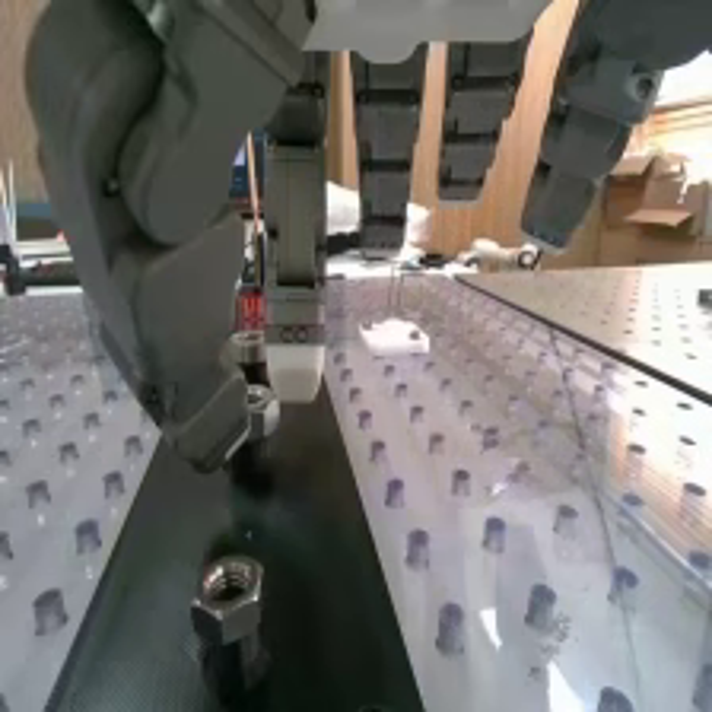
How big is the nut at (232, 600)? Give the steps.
True span ≈ 1.2 cm
Endpoints: (195, 600), (259, 600)
Apparent span = 259 - 195 = 64 px
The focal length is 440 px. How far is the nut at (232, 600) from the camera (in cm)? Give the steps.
Distance = focal length × true span / apparent span = 440 × 1.2 / 64 = 8.2 cm
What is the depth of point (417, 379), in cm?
23.5
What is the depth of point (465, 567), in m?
0.121
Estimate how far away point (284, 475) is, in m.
0.141
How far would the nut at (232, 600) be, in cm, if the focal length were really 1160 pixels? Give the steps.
Distance = focal length × true span / apparent span = 1160 × 1.2 / 64 = 21.8 cm
